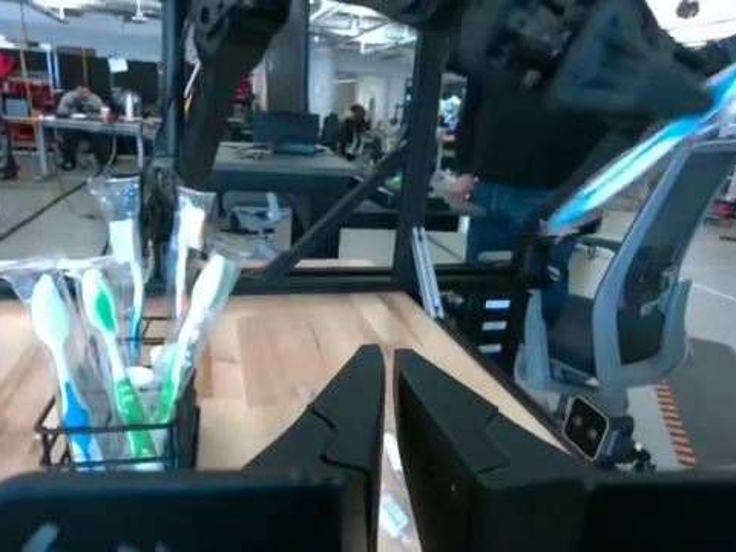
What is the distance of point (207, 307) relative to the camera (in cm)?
25.8

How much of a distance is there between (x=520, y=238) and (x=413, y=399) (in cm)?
81.7

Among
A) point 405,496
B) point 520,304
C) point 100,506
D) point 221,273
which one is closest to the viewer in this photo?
point 100,506

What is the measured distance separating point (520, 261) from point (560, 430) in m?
0.457

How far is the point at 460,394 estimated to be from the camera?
0.082 meters

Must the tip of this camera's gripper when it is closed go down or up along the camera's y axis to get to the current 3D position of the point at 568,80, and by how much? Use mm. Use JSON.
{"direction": "up", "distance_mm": 128}

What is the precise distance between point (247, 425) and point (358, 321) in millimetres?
242

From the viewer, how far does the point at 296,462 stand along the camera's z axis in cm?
6.0

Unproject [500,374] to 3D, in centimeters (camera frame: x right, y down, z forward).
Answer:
(14.0, 10.5, 53.3)

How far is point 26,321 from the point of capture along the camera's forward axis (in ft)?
1.717

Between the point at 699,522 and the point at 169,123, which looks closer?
the point at 699,522

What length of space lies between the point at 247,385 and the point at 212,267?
0.229 meters

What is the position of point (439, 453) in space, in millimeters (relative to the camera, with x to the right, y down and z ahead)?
(11, 26, 74)

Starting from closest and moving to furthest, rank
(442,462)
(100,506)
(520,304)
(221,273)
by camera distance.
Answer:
(100,506) < (442,462) < (221,273) < (520,304)

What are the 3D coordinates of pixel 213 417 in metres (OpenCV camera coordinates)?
(-0.129, 0.119, 0.409)

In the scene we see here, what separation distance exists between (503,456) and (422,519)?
0.030 metres

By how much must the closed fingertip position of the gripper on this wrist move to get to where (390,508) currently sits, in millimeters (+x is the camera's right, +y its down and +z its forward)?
(11, 140, 232)

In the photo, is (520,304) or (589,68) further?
(520,304)

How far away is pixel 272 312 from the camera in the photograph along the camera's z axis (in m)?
0.617

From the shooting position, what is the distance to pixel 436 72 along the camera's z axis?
2.231ft

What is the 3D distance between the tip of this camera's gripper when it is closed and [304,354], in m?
0.425

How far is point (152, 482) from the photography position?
34 mm

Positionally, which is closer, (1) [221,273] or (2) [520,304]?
(1) [221,273]

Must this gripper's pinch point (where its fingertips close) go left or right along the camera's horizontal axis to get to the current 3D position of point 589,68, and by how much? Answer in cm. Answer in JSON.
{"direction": "right", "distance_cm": 11.4}

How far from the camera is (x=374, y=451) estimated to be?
0.068 m

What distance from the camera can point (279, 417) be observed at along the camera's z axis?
16.52 inches
